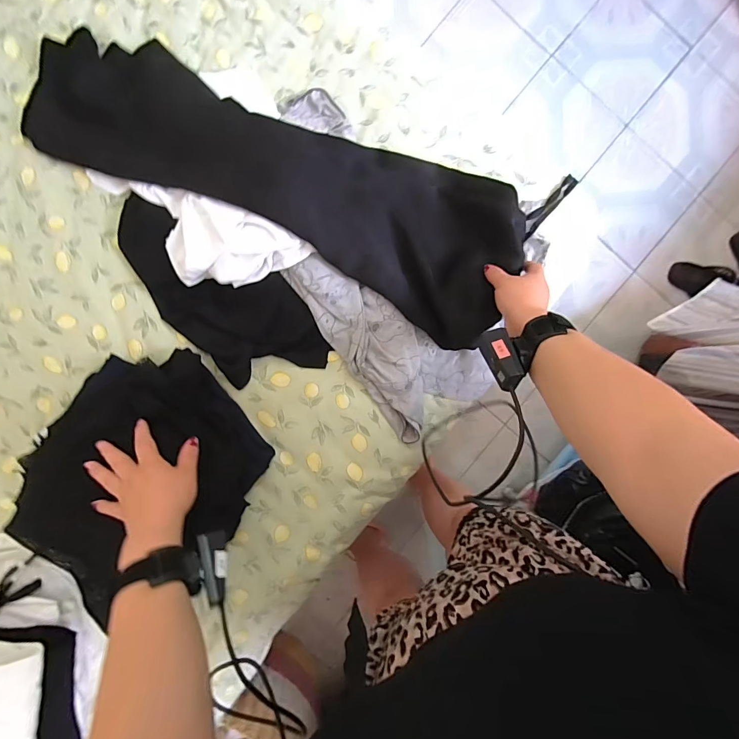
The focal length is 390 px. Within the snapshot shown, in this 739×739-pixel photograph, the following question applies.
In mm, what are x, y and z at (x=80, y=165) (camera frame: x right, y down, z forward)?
(-409, -288, 534)

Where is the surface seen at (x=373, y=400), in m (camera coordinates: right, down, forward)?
(0.005, 0.045, 0.586)

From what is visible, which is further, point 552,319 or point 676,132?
point 676,132

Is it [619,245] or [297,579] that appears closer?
[297,579]

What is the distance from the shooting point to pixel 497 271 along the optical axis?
520mm

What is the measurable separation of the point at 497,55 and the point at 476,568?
1232 millimetres

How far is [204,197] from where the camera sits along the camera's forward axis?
0.50m

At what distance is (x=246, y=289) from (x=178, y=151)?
21.1 centimetres

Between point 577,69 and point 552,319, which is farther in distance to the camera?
point 577,69

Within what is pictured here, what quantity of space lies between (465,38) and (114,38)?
90.4 cm

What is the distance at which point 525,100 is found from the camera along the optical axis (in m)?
1.02

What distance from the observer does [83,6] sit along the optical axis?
521mm

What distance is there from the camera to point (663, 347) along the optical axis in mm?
1078

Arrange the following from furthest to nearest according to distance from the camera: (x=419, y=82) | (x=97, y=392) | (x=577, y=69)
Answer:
(x=577, y=69), (x=419, y=82), (x=97, y=392)

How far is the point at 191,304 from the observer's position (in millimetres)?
554

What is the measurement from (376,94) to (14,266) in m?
0.58

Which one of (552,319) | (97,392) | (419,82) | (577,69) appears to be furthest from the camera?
(577,69)

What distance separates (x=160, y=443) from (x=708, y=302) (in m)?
1.20

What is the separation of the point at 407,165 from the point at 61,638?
0.76 meters

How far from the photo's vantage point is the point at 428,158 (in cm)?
56.9

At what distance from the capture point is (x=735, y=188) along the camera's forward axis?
1.10m

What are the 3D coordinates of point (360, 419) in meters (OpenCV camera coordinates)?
(-0.014, 0.074, 0.589)

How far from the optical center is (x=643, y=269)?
1.13 metres
